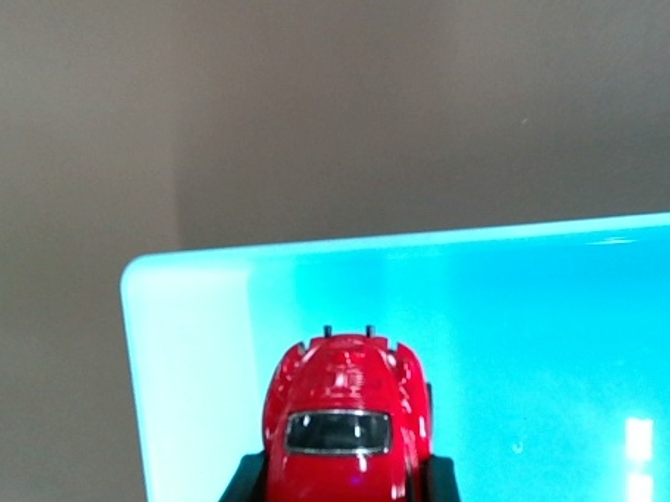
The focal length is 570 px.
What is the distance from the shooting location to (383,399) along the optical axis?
14.1 centimetres

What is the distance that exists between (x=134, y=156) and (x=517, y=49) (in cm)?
20.5

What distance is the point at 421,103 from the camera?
0.275 meters

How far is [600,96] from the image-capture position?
0.827 feet

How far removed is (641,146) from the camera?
24.8 centimetres

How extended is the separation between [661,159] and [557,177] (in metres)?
0.046

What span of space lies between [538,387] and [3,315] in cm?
30.3

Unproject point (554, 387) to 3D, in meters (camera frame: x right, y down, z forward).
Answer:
(0.104, 0.065, 0.259)

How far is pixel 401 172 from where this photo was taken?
11.00 inches

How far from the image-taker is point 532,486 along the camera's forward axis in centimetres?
26.2

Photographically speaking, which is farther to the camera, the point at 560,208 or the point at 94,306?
the point at 94,306

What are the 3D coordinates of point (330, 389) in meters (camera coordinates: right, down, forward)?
(-0.001, 0.035, 0.142)

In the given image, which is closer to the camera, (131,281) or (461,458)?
(131,281)

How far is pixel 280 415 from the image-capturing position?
14.6 centimetres

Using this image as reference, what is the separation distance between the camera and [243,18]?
11.78 inches

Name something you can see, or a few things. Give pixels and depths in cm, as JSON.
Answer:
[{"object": "toy", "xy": [343, 479], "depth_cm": 13.3}]

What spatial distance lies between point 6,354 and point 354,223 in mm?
224

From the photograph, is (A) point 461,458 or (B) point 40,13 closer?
(A) point 461,458
